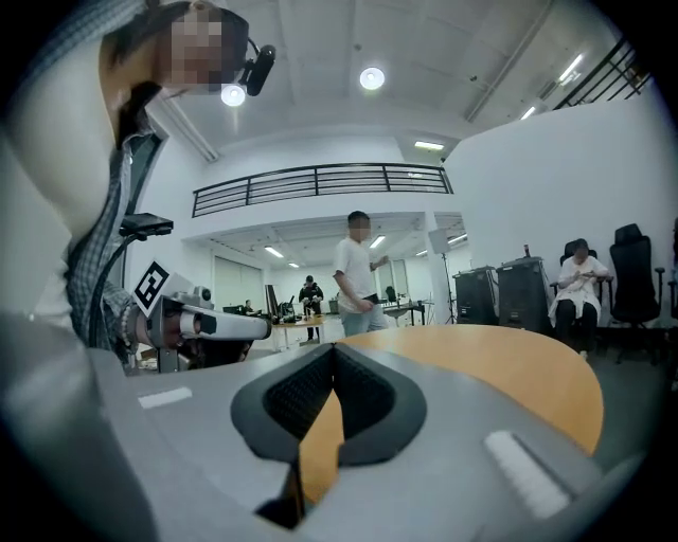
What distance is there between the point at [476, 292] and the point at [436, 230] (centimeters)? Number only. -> 103.8
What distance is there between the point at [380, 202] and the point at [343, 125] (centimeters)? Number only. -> 188.1
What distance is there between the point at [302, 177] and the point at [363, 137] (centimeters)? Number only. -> 171.7
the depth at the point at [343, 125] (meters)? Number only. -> 2.592
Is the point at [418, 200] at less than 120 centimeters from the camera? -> Nope
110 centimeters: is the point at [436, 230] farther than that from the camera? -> Yep
